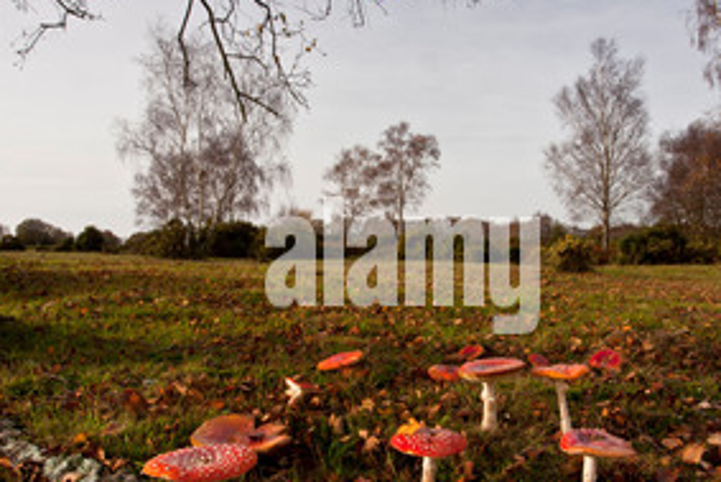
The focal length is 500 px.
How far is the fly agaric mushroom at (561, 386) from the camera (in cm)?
254.7
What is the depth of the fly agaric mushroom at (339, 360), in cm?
317.0
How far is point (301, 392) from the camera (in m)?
3.254
